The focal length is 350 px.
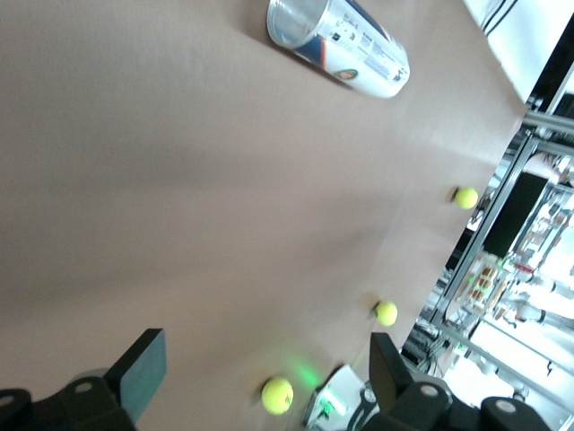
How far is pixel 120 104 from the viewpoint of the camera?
0.950 ft

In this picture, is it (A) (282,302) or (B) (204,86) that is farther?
(A) (282,302)

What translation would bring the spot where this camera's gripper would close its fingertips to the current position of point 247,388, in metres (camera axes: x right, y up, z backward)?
(-0.073, -0.268, -0.513)

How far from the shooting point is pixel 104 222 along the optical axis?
32.4 cm

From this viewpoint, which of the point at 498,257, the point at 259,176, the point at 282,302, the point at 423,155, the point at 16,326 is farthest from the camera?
the point at 498,257

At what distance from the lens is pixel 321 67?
407 mm

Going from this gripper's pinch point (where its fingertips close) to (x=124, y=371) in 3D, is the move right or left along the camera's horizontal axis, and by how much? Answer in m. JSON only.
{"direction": "left", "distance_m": 0.045}

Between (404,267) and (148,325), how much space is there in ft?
2.734

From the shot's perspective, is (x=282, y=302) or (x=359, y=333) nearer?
(x=282, y=302)

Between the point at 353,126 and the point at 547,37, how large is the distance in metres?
1.001

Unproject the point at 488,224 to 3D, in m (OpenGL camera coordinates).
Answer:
(1.107, -0.026, -1.927)

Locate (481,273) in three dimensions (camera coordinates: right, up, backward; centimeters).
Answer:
(120.5, -34.0, -217.6)

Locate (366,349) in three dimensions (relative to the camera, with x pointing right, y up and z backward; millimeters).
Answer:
(262, -445, -1185)

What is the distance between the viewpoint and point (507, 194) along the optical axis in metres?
1.868

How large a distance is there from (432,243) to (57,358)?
3.666 feet

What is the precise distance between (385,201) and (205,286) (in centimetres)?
45.1

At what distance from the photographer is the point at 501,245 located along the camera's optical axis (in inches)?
74.92

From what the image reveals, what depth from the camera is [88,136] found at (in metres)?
0.283

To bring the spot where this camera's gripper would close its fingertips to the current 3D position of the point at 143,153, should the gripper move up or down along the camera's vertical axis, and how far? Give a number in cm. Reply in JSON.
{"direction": "up", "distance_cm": 12.3}

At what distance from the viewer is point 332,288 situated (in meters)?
0.759

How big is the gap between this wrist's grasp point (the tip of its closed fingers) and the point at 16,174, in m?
0.237

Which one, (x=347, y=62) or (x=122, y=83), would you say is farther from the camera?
(x=347, y=62)

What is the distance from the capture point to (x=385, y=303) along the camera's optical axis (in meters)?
1.064

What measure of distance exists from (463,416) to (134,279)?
35.3 cm

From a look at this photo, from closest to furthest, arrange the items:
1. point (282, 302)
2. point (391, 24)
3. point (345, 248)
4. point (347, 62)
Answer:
point (347, 62) < point (391, 24) < point (282, 302) < point (345, 248)

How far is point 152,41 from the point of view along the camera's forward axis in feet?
0.938

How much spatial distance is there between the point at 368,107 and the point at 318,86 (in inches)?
5.29
